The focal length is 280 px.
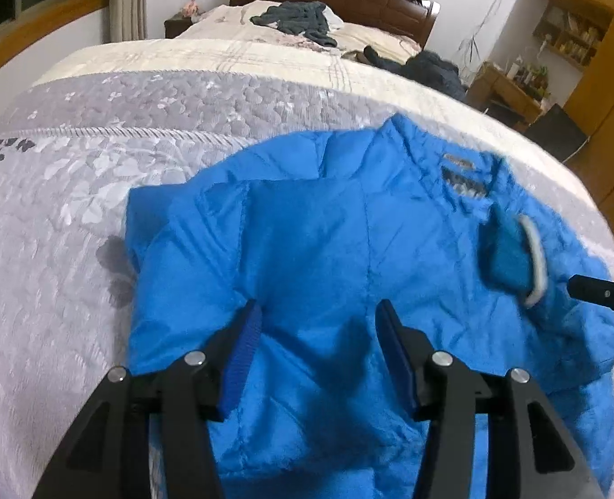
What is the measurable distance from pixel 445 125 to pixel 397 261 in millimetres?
312

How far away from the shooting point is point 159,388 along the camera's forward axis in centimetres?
6.6

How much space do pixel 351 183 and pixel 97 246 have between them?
16.9 cm

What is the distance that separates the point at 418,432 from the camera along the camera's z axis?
97 mm

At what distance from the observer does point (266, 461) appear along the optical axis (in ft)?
0.276

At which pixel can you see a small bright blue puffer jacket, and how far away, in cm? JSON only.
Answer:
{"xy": [340, 251], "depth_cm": 13.2}

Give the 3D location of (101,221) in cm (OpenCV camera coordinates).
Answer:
(-14.5, -1.8, 15.3)

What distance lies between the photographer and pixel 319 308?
0.395 ft

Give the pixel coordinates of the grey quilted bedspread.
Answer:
(70, 214)

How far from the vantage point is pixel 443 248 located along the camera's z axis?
0.161 metres

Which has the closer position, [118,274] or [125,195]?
[118,274]

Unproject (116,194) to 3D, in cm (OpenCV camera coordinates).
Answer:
(-14.2, -3.9, 16.5)

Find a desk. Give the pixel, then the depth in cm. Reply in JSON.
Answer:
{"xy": [510, 90], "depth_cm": 160.9}

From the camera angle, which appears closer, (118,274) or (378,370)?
(378,370)

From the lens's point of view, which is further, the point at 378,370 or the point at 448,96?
the point at 448,96

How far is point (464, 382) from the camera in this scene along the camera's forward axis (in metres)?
0.062

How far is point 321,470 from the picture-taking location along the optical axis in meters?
0.086

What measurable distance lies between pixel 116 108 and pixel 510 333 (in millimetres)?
413

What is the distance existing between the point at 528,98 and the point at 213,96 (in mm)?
2452

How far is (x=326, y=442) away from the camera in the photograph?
93 mm
